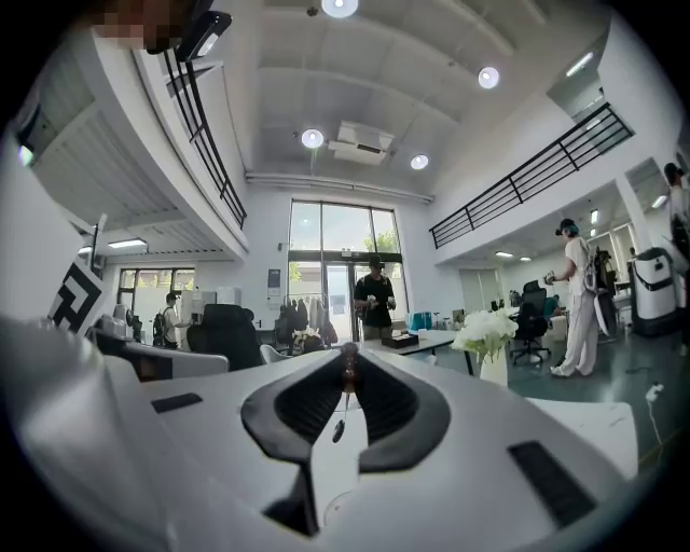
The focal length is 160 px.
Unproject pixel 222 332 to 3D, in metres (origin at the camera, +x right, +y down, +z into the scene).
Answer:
(-0.817, 0.383, 0.875)

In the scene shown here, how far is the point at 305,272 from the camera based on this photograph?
4.123 meters

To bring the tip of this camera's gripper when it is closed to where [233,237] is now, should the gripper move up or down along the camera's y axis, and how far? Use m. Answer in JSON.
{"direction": "up", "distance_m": 0.775}

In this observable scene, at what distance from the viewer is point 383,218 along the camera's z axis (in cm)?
515.2

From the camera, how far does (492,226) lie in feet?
9.739

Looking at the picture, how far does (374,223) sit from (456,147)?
3.495 meters

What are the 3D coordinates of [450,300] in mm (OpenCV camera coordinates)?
(3234, 835, 4648)

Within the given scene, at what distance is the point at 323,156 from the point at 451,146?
386.5 centimetres

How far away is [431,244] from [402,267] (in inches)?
54.07

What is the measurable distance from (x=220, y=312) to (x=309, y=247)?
356.4cm

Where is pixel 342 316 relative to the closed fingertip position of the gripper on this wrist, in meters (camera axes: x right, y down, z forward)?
(-0.145, 1.074, 4.123)

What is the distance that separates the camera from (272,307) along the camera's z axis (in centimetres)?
348.0

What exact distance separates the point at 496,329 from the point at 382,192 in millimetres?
5283

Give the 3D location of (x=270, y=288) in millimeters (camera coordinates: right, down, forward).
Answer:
(-1814, 337, 3572)

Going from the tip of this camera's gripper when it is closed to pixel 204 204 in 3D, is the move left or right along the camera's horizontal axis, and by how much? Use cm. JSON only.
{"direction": "left", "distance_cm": 200.2}

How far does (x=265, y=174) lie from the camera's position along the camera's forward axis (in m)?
3.744

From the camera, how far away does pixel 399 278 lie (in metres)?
4.698

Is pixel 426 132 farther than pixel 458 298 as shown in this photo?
No

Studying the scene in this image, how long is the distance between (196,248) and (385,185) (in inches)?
220.58

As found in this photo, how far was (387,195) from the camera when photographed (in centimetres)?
497.9

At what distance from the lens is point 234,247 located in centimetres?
292.4

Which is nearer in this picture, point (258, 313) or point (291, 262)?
point (258, 313)

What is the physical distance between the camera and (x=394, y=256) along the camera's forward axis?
479.8 cm

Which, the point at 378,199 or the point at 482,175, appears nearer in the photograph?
the point at 482,175

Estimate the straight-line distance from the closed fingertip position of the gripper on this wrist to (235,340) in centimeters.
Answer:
118.5
